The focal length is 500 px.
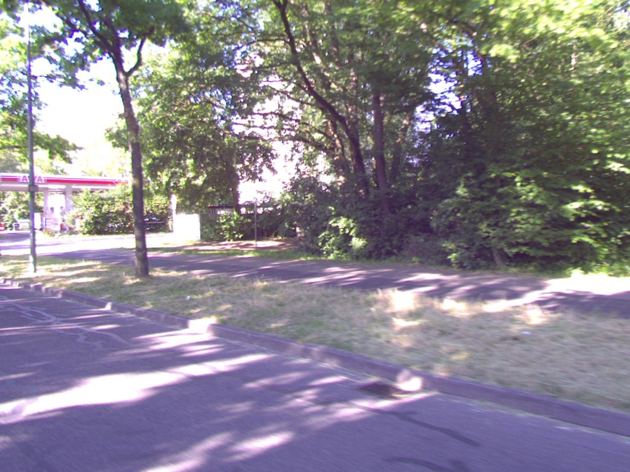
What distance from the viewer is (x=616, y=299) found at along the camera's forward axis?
7.43m

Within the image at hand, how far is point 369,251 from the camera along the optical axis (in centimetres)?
1610

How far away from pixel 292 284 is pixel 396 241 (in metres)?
6.13

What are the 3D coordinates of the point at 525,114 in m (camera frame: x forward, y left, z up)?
(10.91, -4.80, 2.69)

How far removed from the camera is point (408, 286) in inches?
372

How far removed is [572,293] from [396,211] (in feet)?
25.6

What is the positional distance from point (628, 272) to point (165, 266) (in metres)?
12.4

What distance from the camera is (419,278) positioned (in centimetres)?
1044

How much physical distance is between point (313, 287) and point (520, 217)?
5130 mm

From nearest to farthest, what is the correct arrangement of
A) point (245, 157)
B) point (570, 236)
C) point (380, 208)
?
point (570, 236)
point (380, 208)
point (245, 157)

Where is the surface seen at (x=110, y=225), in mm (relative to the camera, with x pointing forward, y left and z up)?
(38461, 15446, 774)

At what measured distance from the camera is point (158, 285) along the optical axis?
10.9m

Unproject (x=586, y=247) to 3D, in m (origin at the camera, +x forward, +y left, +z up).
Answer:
(11.88, -6.68, -0.27)

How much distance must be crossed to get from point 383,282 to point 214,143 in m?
16.3

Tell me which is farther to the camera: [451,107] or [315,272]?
[315,272]

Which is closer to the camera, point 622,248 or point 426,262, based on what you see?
point 622,248

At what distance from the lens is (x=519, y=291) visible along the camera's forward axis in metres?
8.42

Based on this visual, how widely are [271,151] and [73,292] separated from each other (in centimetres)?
2150

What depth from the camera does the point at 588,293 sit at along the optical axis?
788 centimetres

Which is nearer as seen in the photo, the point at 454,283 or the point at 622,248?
the point at 454,283

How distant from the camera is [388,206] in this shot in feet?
55.7

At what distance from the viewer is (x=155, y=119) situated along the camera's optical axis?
743 inches

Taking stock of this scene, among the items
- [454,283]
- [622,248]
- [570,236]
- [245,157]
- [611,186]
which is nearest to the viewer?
[454,283]
